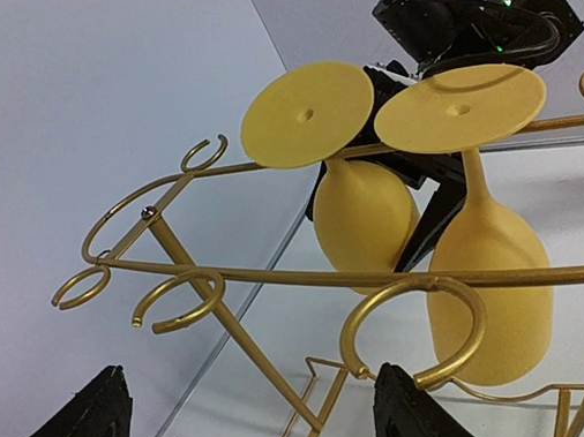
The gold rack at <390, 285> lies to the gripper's right.
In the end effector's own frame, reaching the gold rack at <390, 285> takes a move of 0.035 m right, 0.023 m up and 0.015 m forward.
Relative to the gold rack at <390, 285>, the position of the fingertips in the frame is lower.
